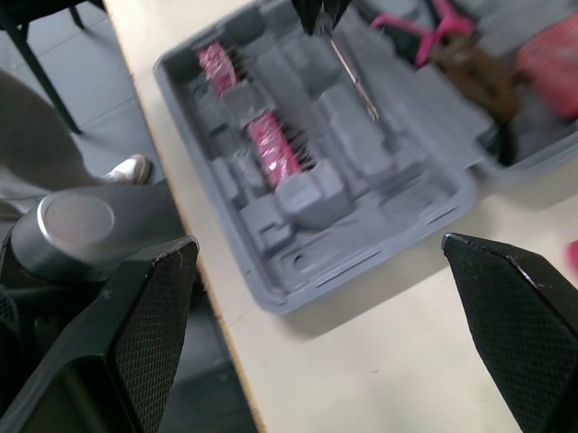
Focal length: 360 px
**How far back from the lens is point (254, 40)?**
Approximately 25.7 centimeters.

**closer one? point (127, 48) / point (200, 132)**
Point (200, 132).

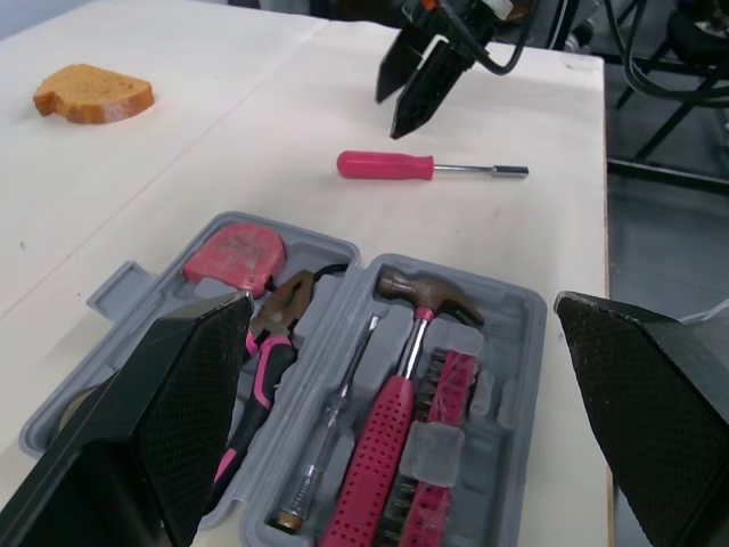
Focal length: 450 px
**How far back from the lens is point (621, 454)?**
Approximately 7.7 centimeters.

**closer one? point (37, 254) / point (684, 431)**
Point (684, 431).

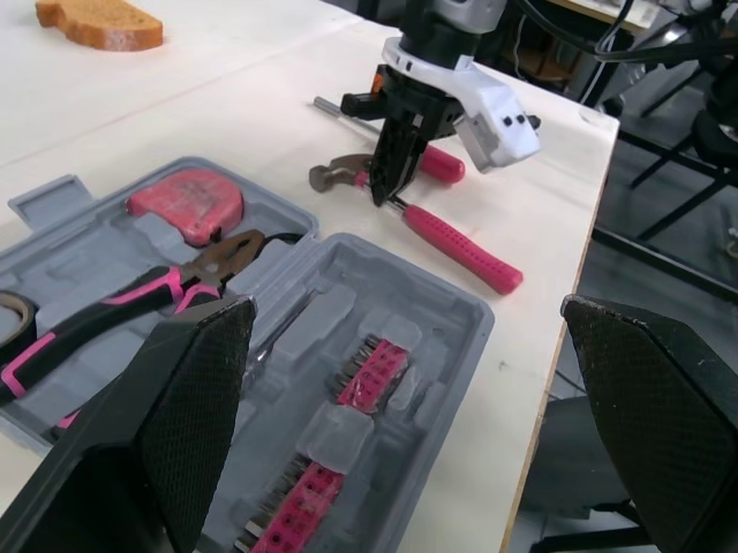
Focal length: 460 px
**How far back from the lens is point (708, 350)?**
Approximately 6.9 centimeters.

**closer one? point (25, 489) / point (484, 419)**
Point (25, 489).

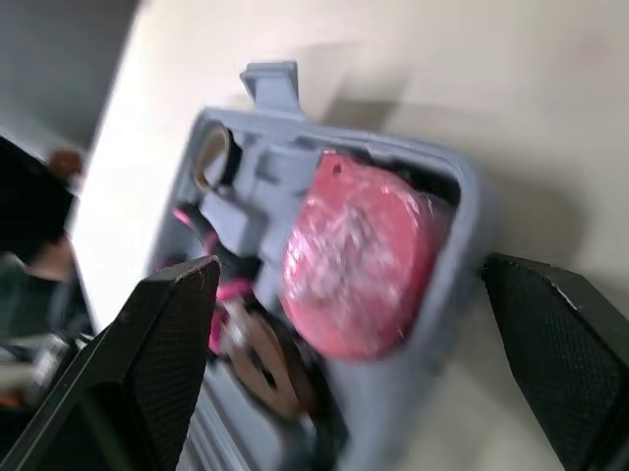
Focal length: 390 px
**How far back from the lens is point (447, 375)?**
Approximately 9.8 centimeters.

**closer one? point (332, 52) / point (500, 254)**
Point (500, 254).

